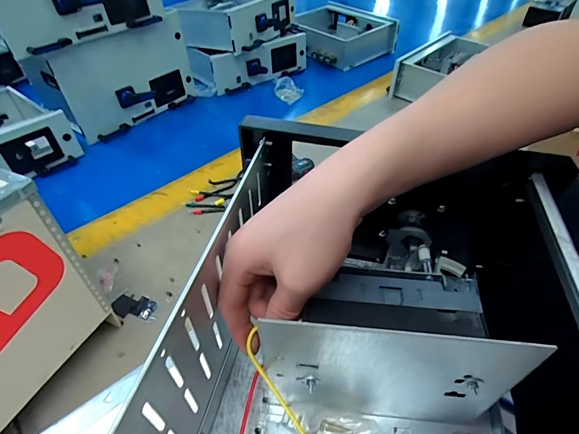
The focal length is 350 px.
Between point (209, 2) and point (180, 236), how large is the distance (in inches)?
70.13

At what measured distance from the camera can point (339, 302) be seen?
0.869 ft

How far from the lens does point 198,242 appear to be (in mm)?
1094

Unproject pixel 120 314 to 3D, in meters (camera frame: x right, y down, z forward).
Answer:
(-0.432, 0.250, 0.922)

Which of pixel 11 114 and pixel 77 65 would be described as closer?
pixel 77 65

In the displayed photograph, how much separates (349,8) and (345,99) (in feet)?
3.71

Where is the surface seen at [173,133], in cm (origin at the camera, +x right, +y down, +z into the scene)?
(-57.6, -42.0, 178.7)

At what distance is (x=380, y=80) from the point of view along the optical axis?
6.440ft

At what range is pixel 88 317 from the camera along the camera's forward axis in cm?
78.1

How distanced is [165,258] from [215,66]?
1082 millimetres

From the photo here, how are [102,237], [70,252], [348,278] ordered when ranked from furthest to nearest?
[102,237], [70,252], [348,278]

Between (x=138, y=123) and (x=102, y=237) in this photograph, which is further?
(x=138, y=123)

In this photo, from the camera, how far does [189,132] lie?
184.9 cm

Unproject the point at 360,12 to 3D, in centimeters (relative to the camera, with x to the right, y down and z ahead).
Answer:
(46.2, -133.0, 227.3)

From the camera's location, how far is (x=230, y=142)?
79.72 inches

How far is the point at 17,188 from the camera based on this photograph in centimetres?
57.1

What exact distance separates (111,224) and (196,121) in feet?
2.92

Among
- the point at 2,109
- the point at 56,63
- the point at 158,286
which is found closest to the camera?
the point at 158,286

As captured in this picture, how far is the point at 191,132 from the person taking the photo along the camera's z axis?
1857 millimetres

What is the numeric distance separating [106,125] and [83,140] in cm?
11.4

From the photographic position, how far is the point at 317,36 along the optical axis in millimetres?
2035

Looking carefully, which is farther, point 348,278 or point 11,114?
point 11,114

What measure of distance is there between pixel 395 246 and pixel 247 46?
1.66m
